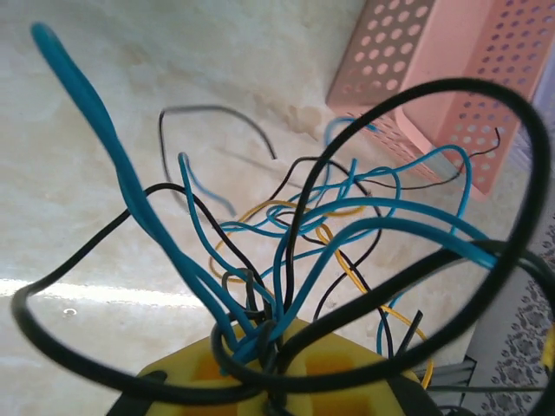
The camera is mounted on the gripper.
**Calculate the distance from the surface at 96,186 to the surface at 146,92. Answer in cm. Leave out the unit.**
6.9

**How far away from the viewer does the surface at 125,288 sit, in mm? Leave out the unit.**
244

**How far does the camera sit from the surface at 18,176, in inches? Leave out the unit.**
7.6

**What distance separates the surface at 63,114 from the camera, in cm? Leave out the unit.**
19.7

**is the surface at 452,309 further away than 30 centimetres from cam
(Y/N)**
Y

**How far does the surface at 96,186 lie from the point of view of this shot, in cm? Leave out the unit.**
21.7

